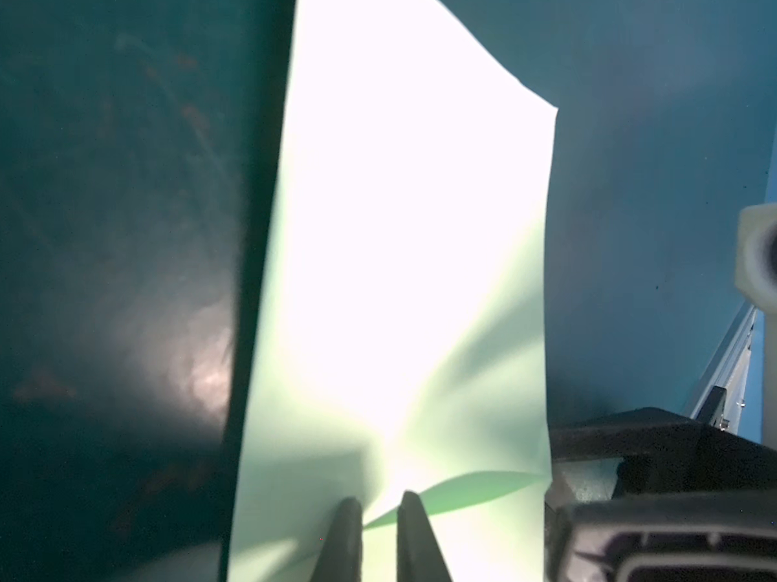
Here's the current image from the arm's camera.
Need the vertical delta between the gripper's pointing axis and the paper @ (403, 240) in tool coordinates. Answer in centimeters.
up: 4.7 cm
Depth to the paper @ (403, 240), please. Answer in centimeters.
9.3 cm
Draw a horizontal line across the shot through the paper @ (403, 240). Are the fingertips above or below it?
below
